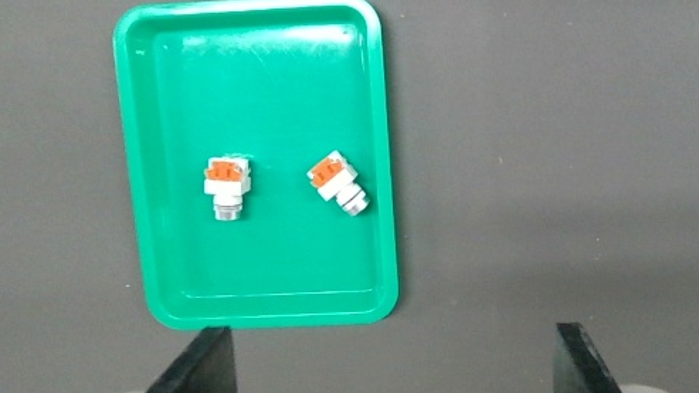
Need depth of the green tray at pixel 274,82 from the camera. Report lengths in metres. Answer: 0.564 metres
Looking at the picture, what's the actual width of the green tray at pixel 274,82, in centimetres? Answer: 26.3 centimetres
